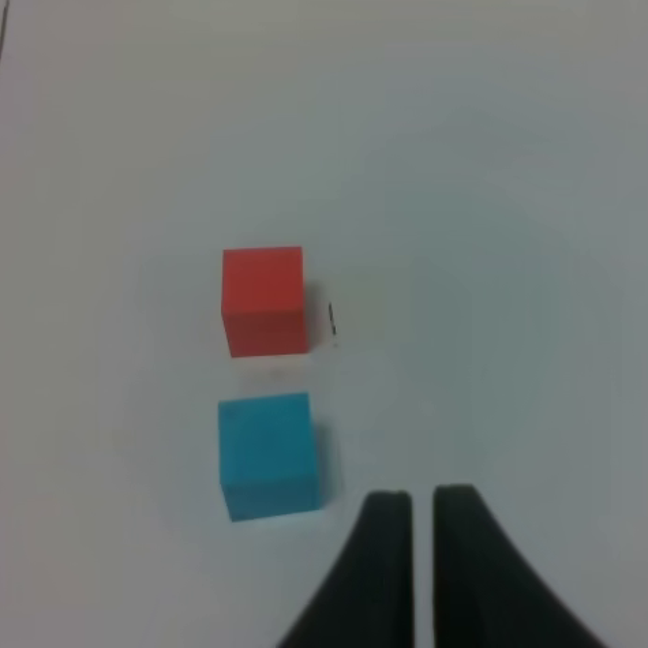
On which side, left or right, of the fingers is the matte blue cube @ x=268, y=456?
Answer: left
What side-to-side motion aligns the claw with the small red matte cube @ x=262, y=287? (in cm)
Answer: left by 6.1
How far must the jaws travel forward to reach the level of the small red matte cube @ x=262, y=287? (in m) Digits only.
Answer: 0.274
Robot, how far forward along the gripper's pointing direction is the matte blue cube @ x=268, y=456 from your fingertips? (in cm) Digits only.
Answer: 20.0
